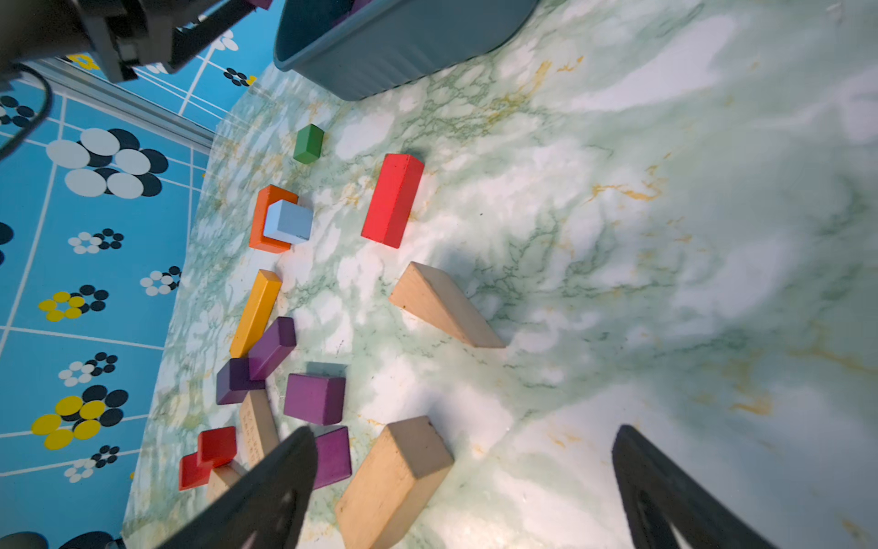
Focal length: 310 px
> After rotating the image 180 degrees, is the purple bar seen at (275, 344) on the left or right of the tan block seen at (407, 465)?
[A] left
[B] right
B
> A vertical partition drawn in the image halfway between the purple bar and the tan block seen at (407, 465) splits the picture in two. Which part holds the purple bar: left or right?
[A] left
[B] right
A
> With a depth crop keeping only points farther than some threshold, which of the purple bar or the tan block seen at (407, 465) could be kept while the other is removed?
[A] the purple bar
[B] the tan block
A
